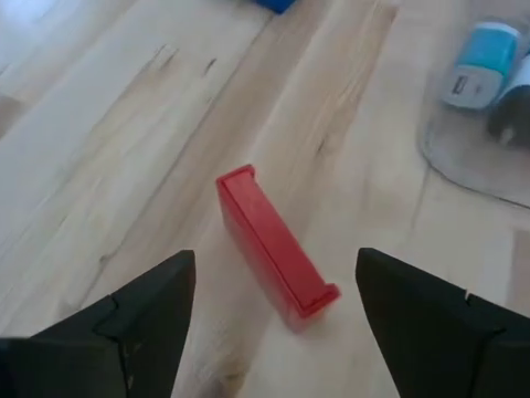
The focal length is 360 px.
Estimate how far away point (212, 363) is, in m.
0.143
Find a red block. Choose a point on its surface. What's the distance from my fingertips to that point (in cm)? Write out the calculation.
Where the fingertips would meet: pixel (281, 264), depth ≈ 11.0 cm
Red block: pixel (301, 294), depth ≈ 12.3 cm
Forward = object depth - fingertip depth = 12.3 - 11.0 = 1.3 cm
Right of the fingertips ≈ 0.8 cm
Down from the fingertips ≈ 1.3 cm
Distance = √(forward² + right² + down²) = √(1.3² + 0.8² + 1.3²) = 2.0 cm
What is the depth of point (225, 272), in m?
0.162
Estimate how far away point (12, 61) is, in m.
0.234
